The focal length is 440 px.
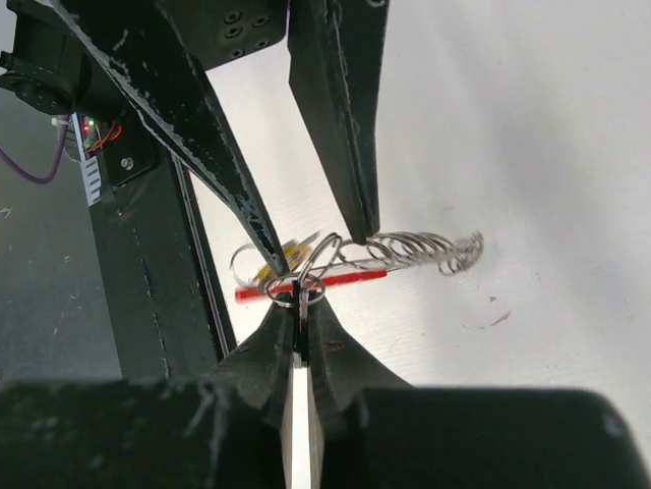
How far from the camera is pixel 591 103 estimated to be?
32.5cm

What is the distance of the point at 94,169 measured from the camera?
0.513 meters

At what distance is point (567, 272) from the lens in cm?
32.3

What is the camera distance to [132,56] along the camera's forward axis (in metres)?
0.091

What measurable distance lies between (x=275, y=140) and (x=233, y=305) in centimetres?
16.6

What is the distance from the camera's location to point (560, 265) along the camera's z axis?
325mm

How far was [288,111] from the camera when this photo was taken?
0.421m

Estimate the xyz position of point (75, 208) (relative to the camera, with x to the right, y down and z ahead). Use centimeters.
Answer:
(-30.5, -4.4, 52.1)

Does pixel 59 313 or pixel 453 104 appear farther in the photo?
pixel 59 313

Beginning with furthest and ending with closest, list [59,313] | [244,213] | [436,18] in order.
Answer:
[59,313]
[436,18]
[244,213]

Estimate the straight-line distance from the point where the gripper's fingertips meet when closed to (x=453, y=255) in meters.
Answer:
0.232

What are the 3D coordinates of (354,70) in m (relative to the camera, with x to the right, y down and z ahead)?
(0.007, -0.045, 0.115)

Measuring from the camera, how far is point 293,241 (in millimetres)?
406

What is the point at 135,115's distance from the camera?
1.588ft

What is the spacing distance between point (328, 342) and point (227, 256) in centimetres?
35.0

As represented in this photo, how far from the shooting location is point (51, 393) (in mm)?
32

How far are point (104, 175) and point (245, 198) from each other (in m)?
0.456

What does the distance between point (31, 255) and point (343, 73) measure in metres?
0.583

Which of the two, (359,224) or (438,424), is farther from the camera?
(359,224)

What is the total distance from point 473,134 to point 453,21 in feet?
0.322

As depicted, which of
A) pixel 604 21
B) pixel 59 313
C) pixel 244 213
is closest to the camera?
pixel 244 213

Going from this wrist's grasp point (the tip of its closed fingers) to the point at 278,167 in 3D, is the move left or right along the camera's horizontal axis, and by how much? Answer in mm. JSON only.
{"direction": "left", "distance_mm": 38}

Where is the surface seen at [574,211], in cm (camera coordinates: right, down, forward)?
(17.9, -2.4, 32.4)

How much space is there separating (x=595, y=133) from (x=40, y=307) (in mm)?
614

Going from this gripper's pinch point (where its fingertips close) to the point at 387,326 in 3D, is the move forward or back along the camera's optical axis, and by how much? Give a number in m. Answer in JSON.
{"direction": "forward", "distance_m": 0.220}

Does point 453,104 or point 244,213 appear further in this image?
point 453,104

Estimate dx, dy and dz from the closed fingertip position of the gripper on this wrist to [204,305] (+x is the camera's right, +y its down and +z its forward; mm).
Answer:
(-115, 43, 293)
